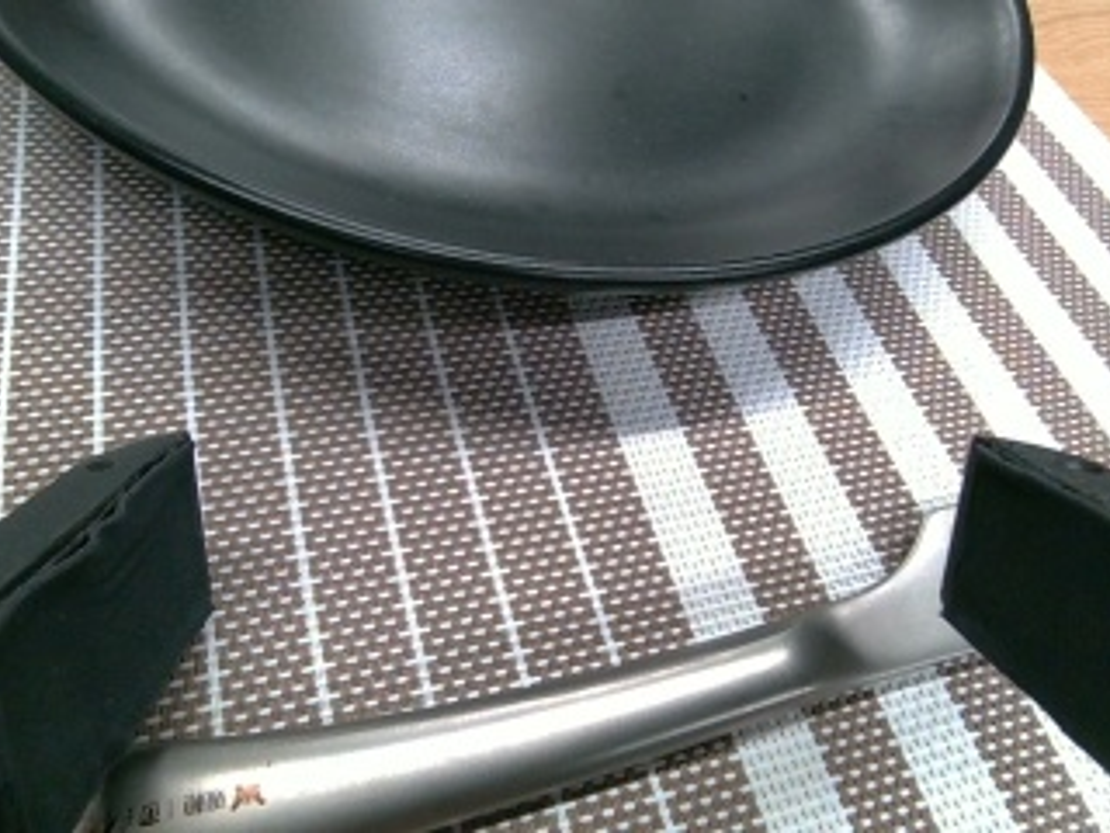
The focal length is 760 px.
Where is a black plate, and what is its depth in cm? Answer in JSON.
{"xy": [570, 144], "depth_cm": 14.3}
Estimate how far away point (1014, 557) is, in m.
0.077
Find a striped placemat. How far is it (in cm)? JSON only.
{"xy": [539, 484], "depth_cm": 11.4}
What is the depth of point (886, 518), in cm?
11.9
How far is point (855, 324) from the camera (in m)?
0.140
